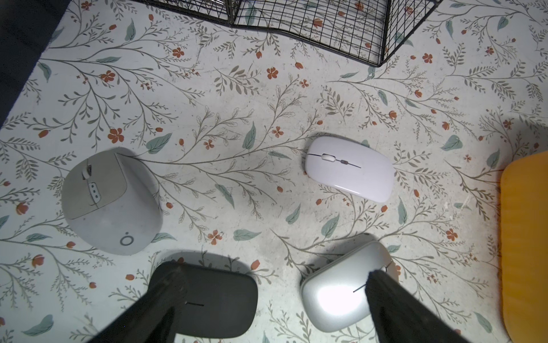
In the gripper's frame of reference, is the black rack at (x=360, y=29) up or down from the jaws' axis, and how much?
134 millimetres up.
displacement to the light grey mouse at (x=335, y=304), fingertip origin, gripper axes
62 millimetres right / 113 millimetres down / 54 millimetres forward.
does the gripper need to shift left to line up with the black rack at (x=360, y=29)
No.
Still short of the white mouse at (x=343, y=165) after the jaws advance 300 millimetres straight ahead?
No.
